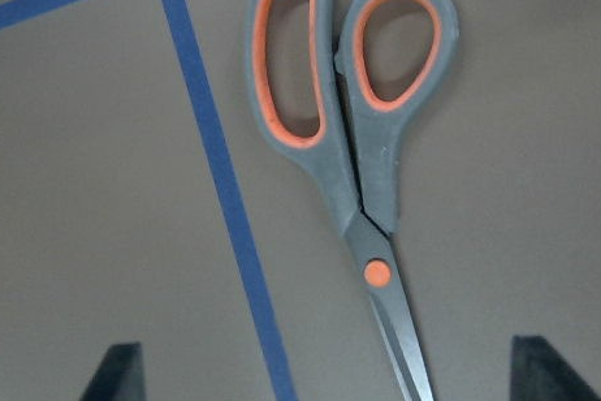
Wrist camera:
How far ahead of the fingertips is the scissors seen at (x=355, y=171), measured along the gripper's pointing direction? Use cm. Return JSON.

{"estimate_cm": 7.5}

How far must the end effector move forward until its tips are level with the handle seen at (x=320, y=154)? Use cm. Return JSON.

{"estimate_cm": 6.9}

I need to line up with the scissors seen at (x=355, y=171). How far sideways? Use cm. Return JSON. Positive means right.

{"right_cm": 1.7}

